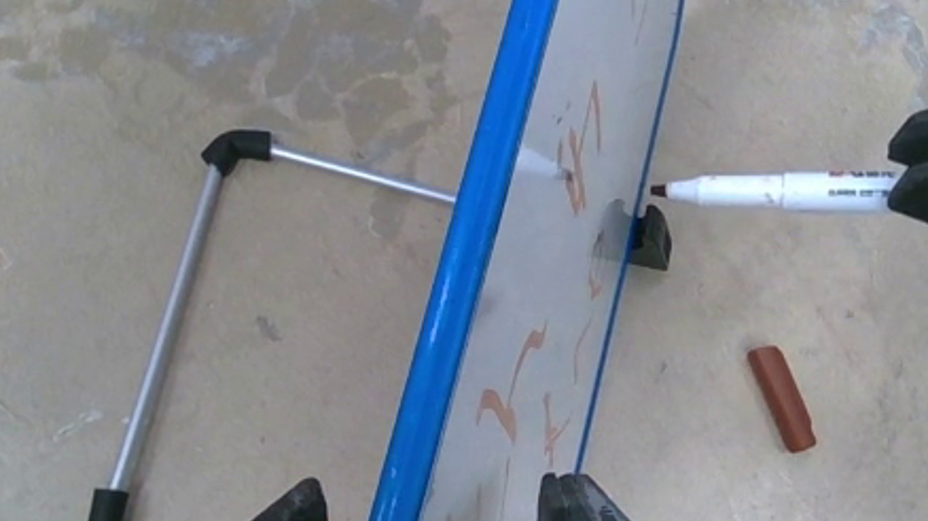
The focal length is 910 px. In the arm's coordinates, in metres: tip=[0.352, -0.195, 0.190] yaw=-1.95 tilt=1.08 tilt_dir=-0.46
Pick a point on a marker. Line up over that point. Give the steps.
Marker: at (772, 193)
Spot straight below the gripper: (448, 491)
Gap right in the picture ~ 0.084 m
Gap up in the picture ~ 0.076 m
Picture right, in the arm's axes = (cos(yaw), sin(yaw)) = (cos(-1.95), sin(-1.95)) = (-0.370, -0.929)
Picture up, in the arm's axes = (-sin(yaw), cos(yaw)) = (0.929, -0.370)
Move = gap right * picture right + gap up * picture up = 0.084 * (-0.370, -0.929) + 0.076 * (0.929, -0.370) = (0.040, -0.106) m
Target = tip + move = (0.352, -0.195) + (0.040, -0.106) = (0.392, -0.301) m
Length of the move = sqrt(0.040**2 + (-0.106)**2) = 0.113 m
Already lined up (within 0.02 m)? 0.113 >= 0.02, so no
